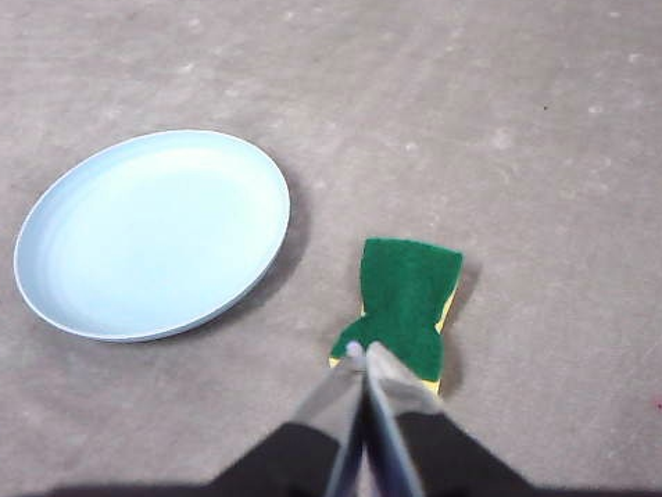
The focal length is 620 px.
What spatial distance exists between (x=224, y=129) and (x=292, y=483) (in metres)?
0.52

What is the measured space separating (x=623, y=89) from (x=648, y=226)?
0.519 ft

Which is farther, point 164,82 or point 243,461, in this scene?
point 164,82

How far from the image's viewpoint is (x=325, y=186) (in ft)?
1.67

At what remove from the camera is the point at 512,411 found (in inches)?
14.67

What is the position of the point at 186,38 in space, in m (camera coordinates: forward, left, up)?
(0.668, 0.151, 0.221)

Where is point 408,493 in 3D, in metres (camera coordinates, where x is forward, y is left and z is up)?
(0.083, -0.010, -0.032)

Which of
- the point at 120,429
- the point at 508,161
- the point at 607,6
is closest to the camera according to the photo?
the point at 120,429

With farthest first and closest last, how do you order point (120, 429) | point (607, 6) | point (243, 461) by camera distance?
1. point (607, 6)
2. point (120, 429)
3. point (243, 461)

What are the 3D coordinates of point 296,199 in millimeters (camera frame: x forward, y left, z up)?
(505, 28, 40)

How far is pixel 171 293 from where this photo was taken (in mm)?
453

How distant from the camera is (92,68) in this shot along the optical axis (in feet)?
2.14

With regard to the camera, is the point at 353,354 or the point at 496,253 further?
the point at 496,253

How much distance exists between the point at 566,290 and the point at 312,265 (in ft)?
0.59

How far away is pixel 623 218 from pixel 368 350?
15.00 inches

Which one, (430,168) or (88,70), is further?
(88,70)

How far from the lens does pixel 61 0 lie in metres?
0.75

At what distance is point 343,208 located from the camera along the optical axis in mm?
492

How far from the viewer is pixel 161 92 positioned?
24.19 inches

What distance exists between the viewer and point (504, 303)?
420 millimetres

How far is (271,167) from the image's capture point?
0.50 metres

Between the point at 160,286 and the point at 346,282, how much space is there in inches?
5.26

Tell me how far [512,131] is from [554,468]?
284mm
